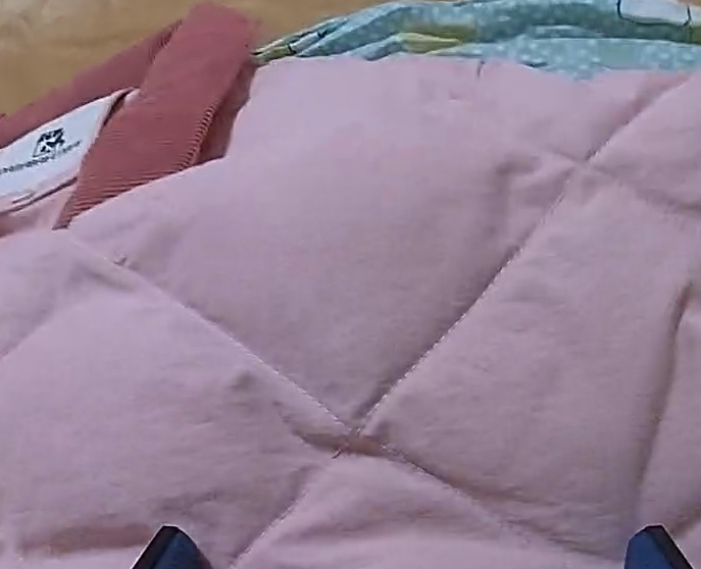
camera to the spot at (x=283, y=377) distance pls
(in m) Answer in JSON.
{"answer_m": 0.113}

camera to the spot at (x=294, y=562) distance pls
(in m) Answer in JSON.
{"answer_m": 0.097}

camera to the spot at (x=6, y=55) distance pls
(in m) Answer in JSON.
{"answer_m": 0.509}

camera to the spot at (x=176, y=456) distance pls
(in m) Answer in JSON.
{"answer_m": 0.108}

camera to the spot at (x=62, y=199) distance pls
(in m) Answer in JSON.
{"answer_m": 0.236}

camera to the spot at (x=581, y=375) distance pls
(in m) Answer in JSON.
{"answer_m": 0.097}

